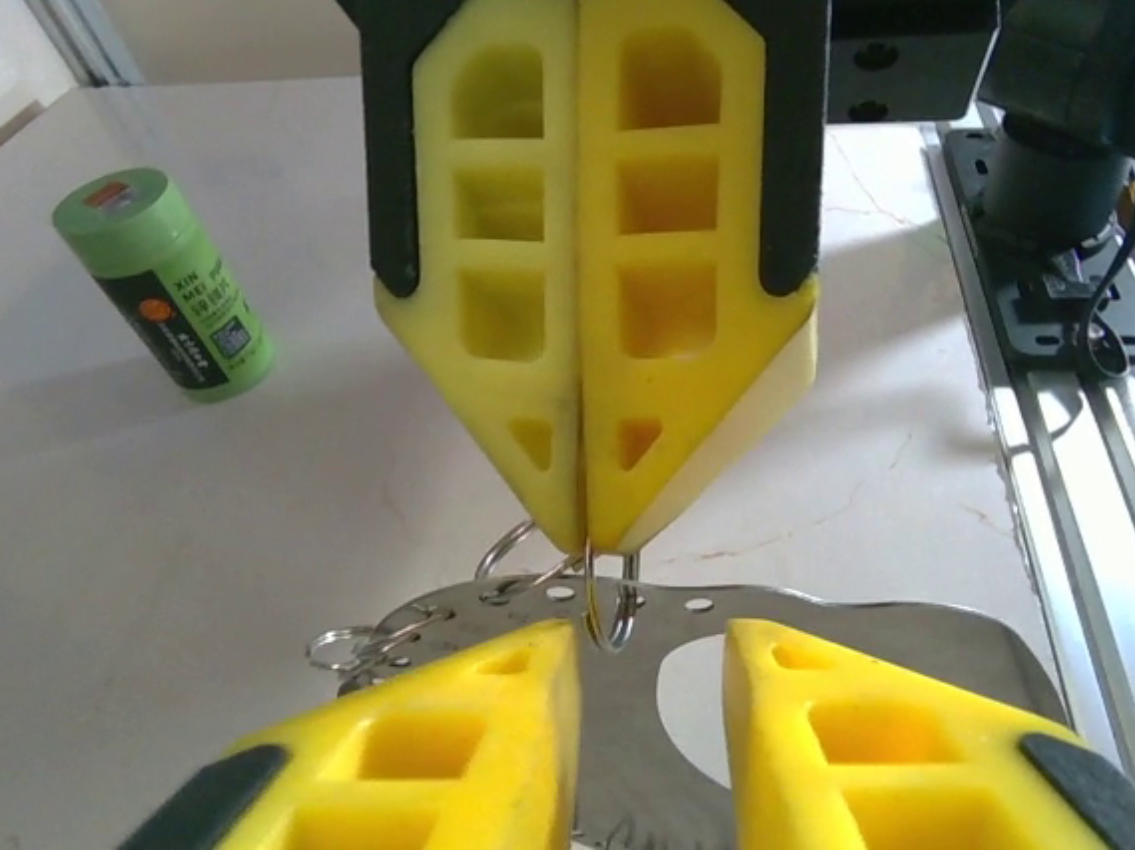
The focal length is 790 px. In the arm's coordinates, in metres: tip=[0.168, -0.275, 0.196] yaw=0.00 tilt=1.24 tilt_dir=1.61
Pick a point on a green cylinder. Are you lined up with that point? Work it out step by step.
Green cylinder: pixel (162, 282)
Going straight down, the gripper lands: below the picture
Offset right in the picture ≈ -0.226 m
Offset up in the picture ≈ 0.229 m
Picture right, in the arm's axes = (cos(yaw), sin(yaw)) = (cos(0.00), sin(0.00)) = (1.000, 0.000)
Picture up, in the arm's axes = (-sin(yaw), cos(yaw)) = (0.000, 1.000)
Move = offset right × picture right + offset up × picture up = -0.226 × (1.000, 0.000) + 0.229 × (0.000, 1.000) = (-0.226, 0.229) m
New position = tip + move = (0.168, -0.275) + (-0.226, 0.229) = (-0.058, -0.046) m
Distance to move = √((-0.226)² + 0.229²) = 0.322 m
Lined up (within 0.02 m)? 0.322 ≥ 0.02, so no
